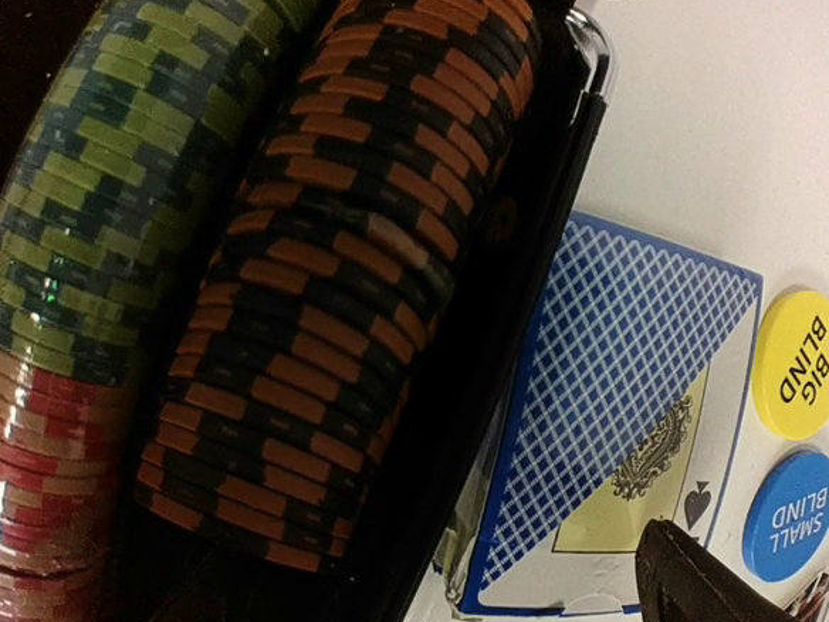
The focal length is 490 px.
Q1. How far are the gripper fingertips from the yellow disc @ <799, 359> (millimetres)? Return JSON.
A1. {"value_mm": 127}

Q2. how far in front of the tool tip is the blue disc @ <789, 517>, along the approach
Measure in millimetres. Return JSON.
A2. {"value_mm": 23}

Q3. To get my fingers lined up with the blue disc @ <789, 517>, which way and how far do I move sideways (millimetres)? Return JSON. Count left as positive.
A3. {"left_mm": -122}

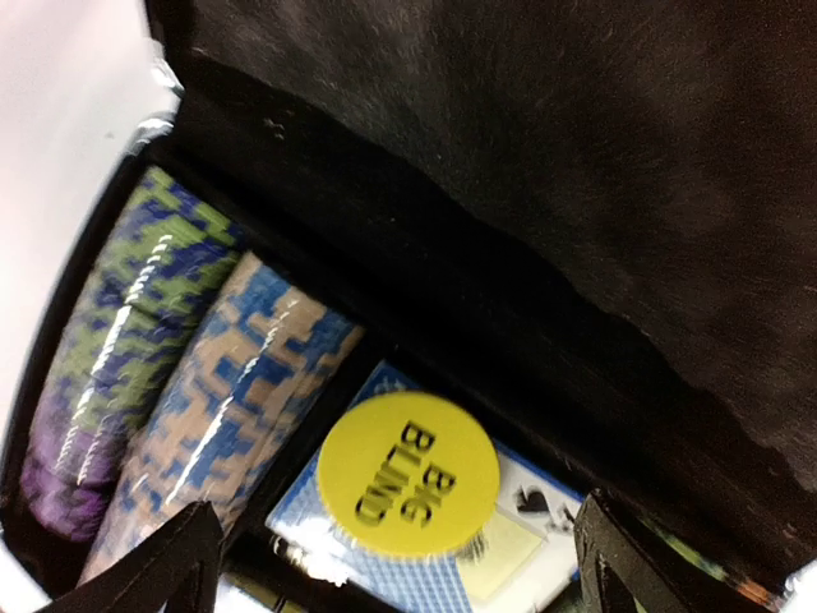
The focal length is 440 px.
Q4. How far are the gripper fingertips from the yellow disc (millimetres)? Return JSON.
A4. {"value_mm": 21}

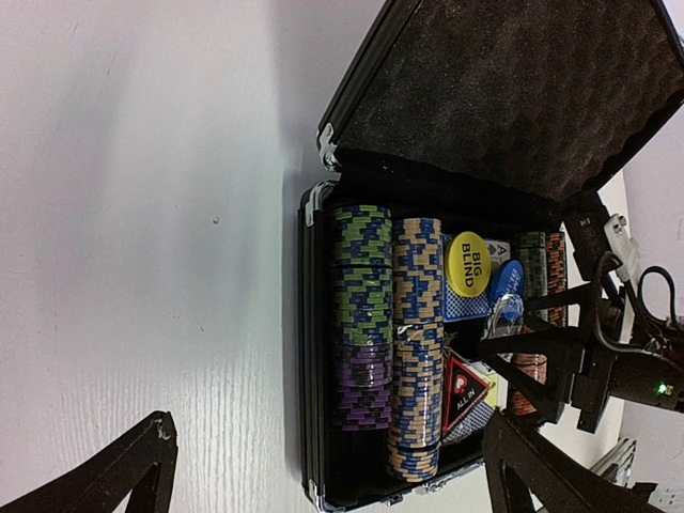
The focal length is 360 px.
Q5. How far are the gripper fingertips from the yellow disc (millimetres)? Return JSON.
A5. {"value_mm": 202}

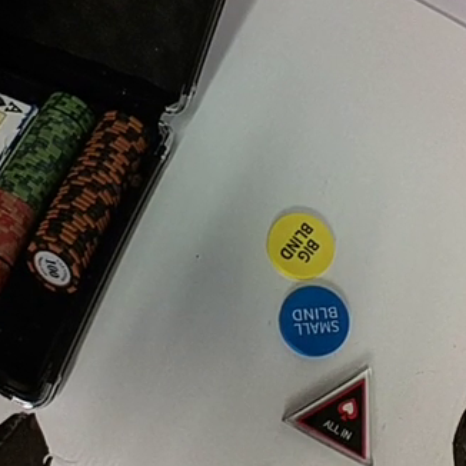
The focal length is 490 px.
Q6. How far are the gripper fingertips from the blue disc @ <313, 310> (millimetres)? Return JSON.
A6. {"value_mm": 244}

